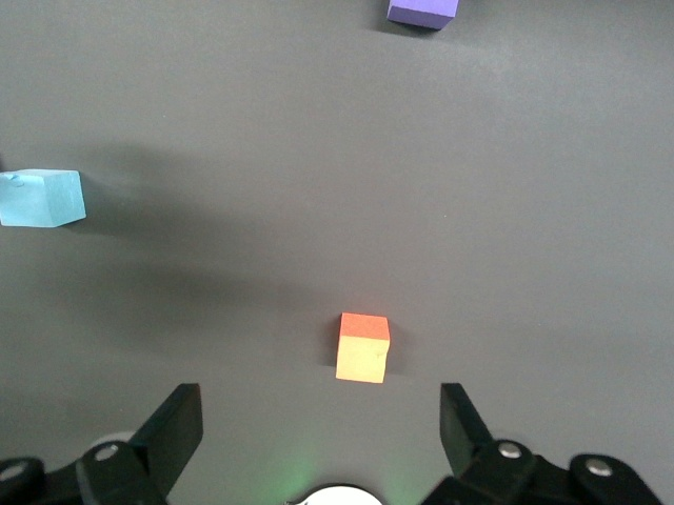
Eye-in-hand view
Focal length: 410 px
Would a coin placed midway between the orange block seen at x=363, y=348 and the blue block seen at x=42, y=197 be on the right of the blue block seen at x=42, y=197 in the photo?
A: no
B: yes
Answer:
B
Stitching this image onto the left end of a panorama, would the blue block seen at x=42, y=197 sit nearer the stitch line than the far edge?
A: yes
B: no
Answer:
B
